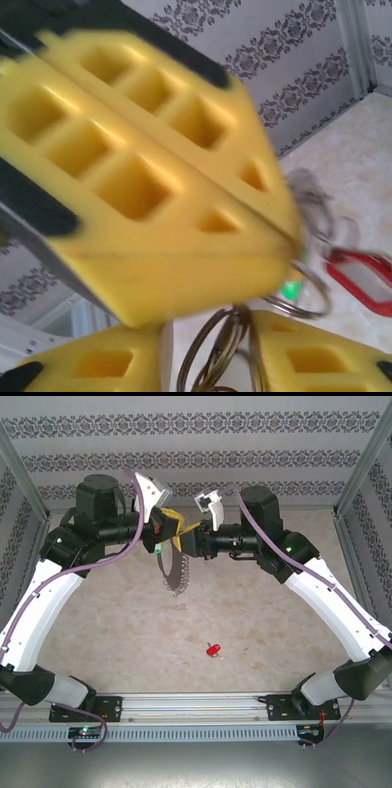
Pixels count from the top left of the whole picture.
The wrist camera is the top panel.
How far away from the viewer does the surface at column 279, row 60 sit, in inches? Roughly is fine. The depth is 28 in.
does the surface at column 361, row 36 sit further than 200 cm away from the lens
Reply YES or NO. NO
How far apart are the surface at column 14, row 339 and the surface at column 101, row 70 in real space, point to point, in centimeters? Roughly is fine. They're about 43 cm apart.
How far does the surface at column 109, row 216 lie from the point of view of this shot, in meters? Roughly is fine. Estimated at 0.05 m.
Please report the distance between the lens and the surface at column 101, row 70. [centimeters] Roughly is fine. I'd estimate 7 cm.
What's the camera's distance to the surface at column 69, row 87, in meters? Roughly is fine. Approximately 0.07 m.
